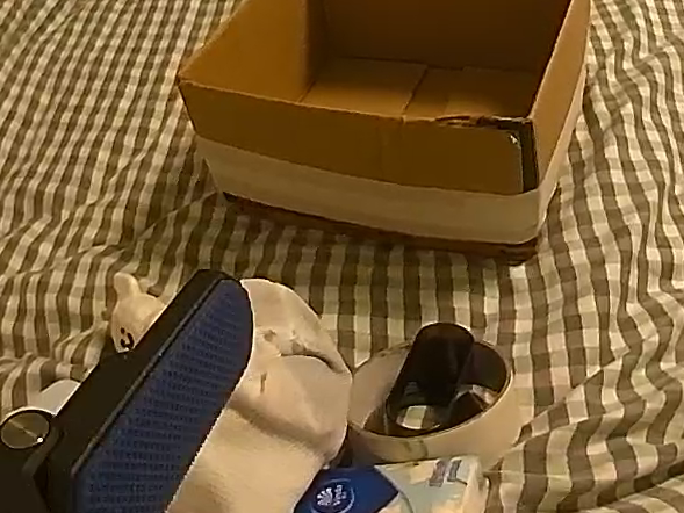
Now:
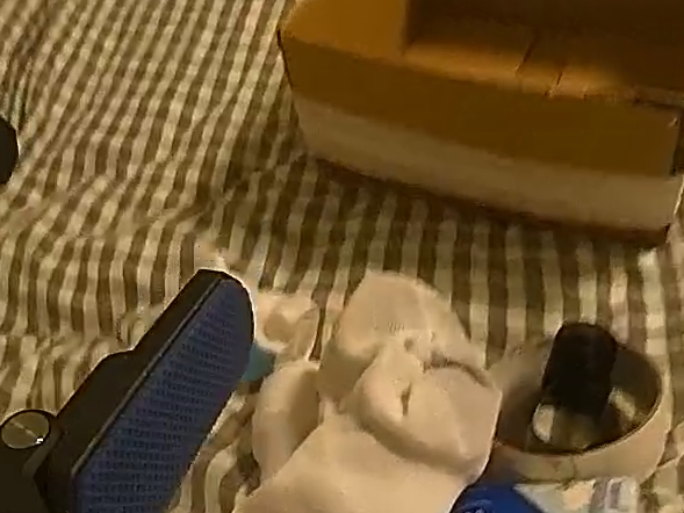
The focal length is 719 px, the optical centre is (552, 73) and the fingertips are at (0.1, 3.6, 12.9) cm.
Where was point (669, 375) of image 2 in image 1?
[532, 373]
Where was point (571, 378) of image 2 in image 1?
[438, 377]
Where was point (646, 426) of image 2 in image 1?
[489, 412]
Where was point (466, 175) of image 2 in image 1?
[351, 202]
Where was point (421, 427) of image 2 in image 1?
[275, 404]
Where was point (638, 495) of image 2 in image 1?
[479, 473]
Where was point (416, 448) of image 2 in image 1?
[273, 423]
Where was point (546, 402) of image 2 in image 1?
[417, 399]
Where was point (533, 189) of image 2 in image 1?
[409, 212]
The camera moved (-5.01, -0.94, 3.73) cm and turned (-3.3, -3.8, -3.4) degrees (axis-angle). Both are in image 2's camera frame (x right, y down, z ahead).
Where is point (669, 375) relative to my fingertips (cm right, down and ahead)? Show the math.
In image 1: (532, 373)
Lens distortion: too large to triangulate
Depth ≈ 31.0 cm
Right of the camera ≈ 5.4 cm
Down from the camera ≈ 14.0 cm
From the fingertips = (right, down, depth) − fingertips = (5.4, 14.0, 31.0) − (0.1, 3.6, 12.9) = (5.3, 10.4, 18.1) cm
If I closed now, would that point be between the fingertips? no
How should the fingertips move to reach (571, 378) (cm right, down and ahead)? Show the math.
In image 1: (438, 377)
Lens distortion: too large to triangulate
Depth ≈ 26.6 cm
Right of the camera ≈ 0.8 cm
Down from the camera ≈ 12.1 cm
From the fingertips = (right, down, depth) − fingertips = (0.8, 12.1, 26.6) − (0.1, 3.6, 12.9) = (0.7, 8.5, 13.7) cm
If I closed now, would that point be between the fingertips? no
